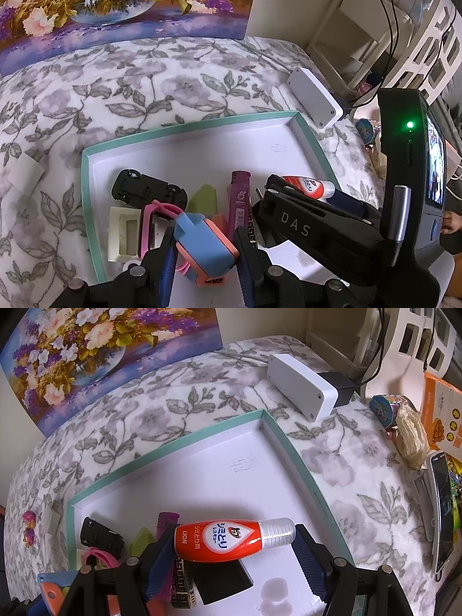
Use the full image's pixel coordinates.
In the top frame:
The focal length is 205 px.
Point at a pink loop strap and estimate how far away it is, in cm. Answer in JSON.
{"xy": [154, 218], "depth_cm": 17.4}
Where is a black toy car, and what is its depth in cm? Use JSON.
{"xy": [148, 190], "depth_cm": 18.8}
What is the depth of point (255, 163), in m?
0.248
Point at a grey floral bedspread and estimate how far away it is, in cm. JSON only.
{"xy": [138, 92], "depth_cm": 26.7}
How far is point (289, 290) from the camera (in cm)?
6.2
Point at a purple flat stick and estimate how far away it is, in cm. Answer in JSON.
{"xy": [238, 198], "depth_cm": 19.8}
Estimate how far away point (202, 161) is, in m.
0.238
